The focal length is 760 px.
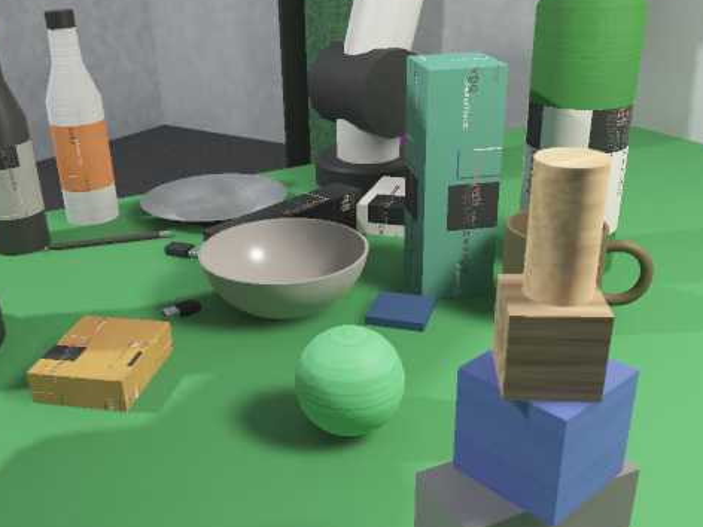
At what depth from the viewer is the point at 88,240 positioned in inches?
31.62

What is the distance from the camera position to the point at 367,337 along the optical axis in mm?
477

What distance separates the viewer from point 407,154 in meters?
0.682

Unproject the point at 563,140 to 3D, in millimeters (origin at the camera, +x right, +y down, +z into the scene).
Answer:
(179, -104, 663)

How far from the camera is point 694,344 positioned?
0.601m

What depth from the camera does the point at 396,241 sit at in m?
0.802

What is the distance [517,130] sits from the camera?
1.211 metres

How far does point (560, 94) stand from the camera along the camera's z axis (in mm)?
651

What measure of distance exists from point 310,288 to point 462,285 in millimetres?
150

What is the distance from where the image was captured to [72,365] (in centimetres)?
53.2

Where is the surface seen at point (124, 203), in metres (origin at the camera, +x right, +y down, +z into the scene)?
(-0.282, -0.075, 0.935)
